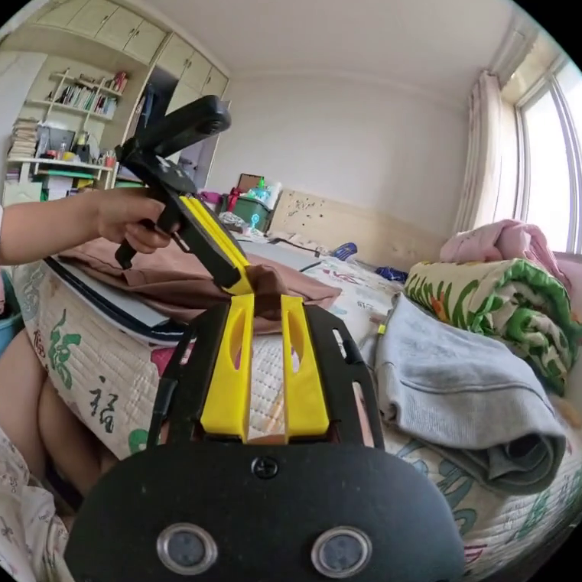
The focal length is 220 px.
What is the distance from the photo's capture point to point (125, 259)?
0.25 metres

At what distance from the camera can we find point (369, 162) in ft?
8.73

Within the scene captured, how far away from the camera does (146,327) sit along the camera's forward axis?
221 millimetres

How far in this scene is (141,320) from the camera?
8.84 inches

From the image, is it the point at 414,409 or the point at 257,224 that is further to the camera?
the point at 257,224

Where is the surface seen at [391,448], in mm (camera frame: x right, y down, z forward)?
(112, 164, 182)

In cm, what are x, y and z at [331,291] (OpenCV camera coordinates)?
(11.2, 0.1, 59.7)

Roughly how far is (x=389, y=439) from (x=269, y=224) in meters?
3.10

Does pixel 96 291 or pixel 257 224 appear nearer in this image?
pixel 96 291

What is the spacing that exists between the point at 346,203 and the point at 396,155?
103.7cm

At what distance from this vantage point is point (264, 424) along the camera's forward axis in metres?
0.19

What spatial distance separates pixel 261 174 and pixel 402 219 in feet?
6.98

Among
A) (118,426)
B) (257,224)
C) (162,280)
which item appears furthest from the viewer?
(257,224)

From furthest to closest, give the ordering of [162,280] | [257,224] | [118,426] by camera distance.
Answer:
1. [257,224]
2. [162,280]
3. [118,426]

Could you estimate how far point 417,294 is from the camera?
1.26 m

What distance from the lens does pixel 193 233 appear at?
0.691ft

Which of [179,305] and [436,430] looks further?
[179,305]

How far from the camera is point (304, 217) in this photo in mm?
2900

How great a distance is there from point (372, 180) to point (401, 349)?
3003 mm

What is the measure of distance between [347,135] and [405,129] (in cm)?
87.3

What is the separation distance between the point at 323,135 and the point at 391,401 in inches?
138.75

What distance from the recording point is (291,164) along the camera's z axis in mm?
2925

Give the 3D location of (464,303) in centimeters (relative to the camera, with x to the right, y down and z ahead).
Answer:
(68.4, 3.7, 70.5)
